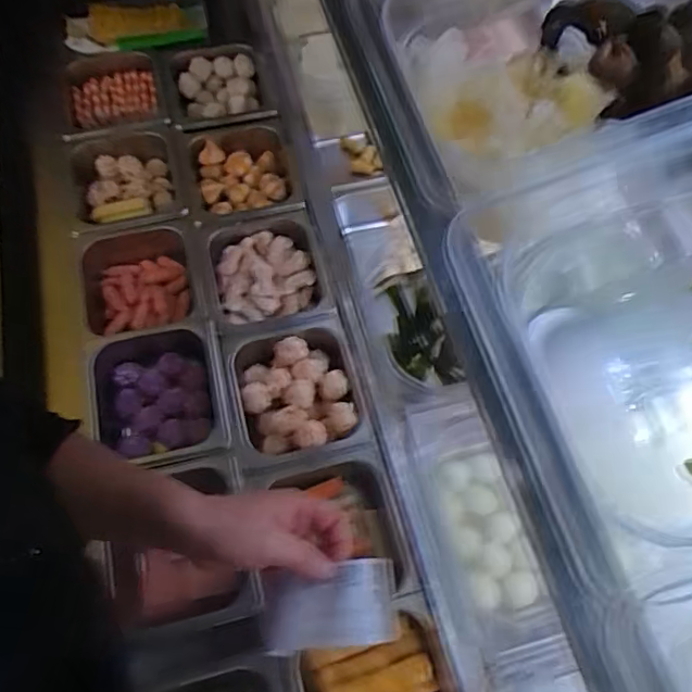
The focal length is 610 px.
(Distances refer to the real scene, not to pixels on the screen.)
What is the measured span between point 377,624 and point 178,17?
101.5 centimetres

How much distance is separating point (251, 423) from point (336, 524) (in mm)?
311

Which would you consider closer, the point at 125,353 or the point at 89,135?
the point at 125,353

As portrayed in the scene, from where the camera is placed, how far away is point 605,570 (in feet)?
0.685

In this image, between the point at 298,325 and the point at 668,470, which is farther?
the point at 298,325

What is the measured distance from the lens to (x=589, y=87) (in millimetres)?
341

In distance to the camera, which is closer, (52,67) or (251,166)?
(251,166)

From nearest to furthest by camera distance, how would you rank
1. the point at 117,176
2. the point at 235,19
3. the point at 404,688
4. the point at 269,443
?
the point at 404,688 → the point at 269,443 → the point at 117,176 → the point at 235,19

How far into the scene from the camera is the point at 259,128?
95.2 centimetres

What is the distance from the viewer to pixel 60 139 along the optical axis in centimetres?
92.4

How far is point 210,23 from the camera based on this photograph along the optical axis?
1.050 meters

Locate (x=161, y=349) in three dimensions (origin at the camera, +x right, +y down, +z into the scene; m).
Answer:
(-0.239, 0.004, 0.793)

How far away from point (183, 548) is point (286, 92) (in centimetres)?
47.6

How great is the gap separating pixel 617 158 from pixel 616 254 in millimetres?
55

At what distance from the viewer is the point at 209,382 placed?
2.521 ft

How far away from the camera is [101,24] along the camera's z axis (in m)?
1.050

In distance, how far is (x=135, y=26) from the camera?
1046 millimetres

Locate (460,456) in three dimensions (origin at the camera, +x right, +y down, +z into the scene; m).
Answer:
(0.099, 0.096, 0.530)

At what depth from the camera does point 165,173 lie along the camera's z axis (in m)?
0.942

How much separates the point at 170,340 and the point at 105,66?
54.2 centimetres

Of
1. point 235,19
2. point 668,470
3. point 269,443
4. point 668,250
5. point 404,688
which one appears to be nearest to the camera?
point 668,470

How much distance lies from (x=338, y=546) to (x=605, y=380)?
23.1 centimetres

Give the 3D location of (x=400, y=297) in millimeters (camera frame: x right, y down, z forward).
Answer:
(53, -48, 597)
